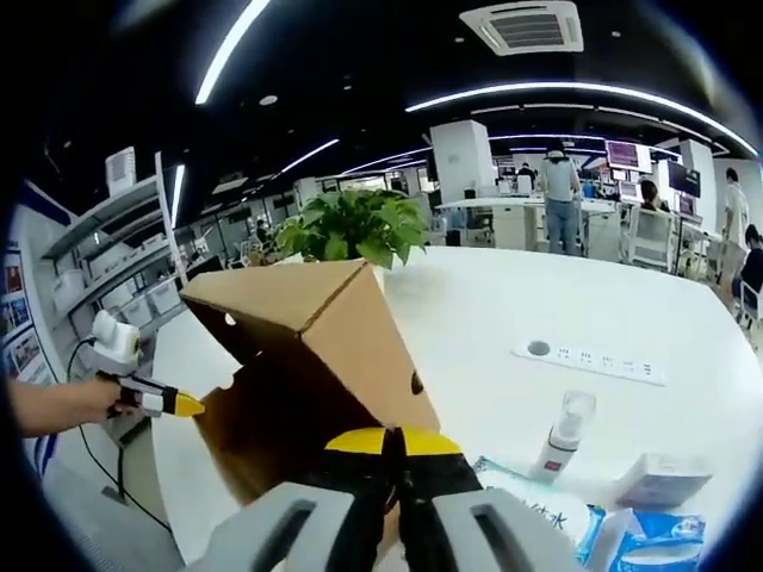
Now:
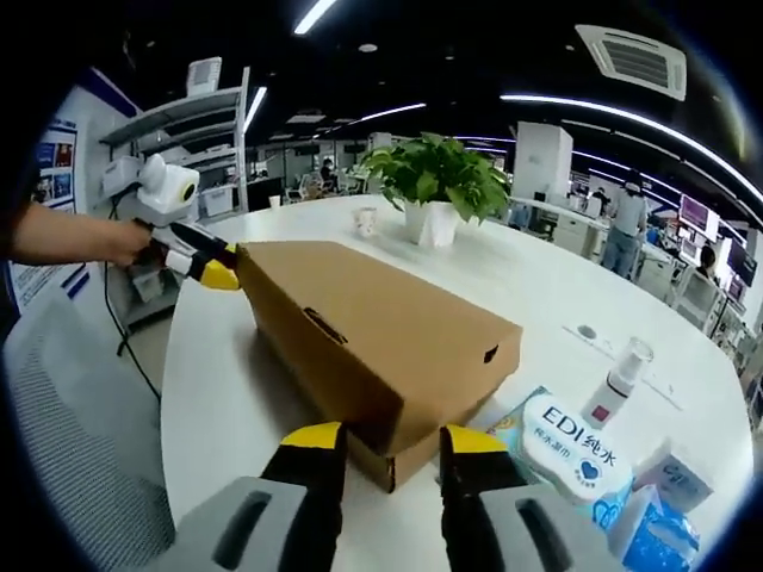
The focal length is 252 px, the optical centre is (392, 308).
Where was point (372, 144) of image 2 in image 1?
[299, 193]
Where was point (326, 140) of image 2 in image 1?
[254, 200]
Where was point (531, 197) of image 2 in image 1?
[461, 197]
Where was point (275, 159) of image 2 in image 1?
[212, 231]
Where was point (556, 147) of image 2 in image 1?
[471, 140]
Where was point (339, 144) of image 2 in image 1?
[268, 201]
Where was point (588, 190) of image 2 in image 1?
[514, 169]
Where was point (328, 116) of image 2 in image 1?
[249, 177]
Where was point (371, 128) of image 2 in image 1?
[294, 176]
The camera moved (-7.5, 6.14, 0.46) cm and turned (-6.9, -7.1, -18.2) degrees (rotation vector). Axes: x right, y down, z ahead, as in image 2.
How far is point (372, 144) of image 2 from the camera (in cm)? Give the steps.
In image 1: (299, 193)
Lens distortion: too large to triangulate
Depth ≈ 543.0 cm
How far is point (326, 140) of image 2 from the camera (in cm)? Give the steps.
In image 1: (254, 200)
Lens distortion: too large to triangulate
Depth ≈ 538.4 cm
